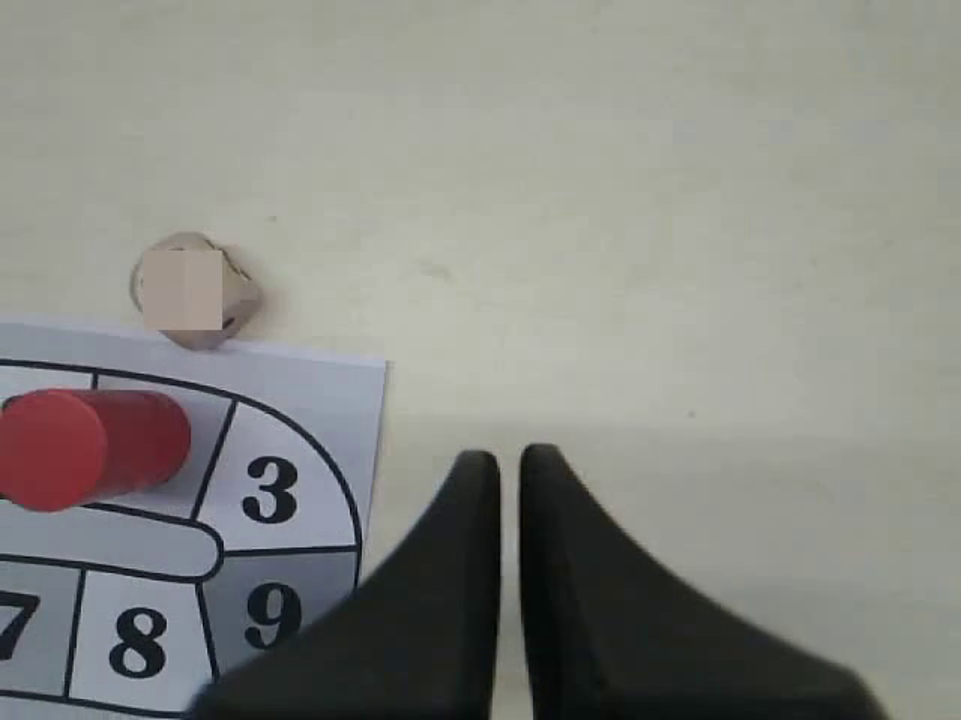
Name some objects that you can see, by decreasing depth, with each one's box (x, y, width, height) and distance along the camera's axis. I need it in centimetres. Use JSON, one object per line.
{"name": "beige wooden block", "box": [131, 232, 130, 118], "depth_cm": 23.3}
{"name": "red cylinder", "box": [0, 390, 191, 122], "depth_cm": 20.5}

